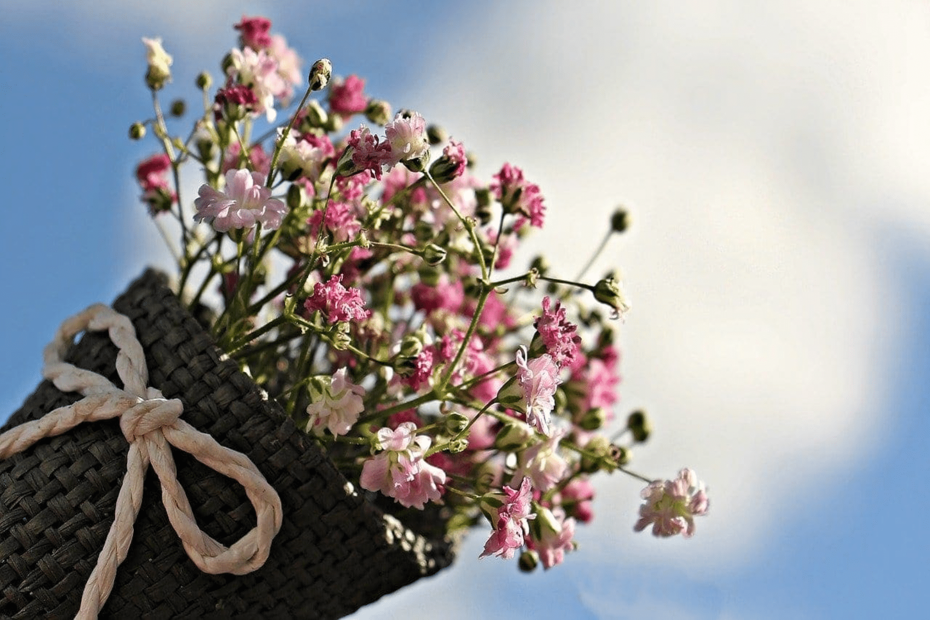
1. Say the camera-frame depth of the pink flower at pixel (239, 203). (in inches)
roughly 6.8 inches
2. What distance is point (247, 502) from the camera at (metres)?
roughly 0.173 metres
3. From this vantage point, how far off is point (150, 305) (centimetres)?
roughly 18.4 centimetres
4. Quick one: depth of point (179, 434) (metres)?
roughly 0.172 metres
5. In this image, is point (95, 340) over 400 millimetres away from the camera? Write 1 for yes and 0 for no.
0
